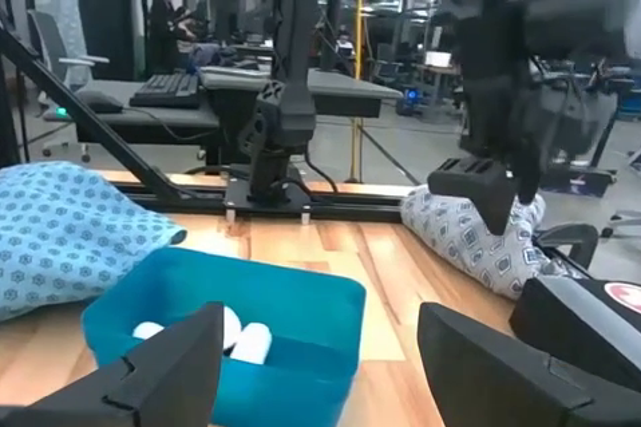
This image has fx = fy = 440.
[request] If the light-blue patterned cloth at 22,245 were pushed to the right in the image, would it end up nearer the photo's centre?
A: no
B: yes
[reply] B
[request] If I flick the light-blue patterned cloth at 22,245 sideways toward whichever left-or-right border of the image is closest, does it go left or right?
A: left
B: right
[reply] A
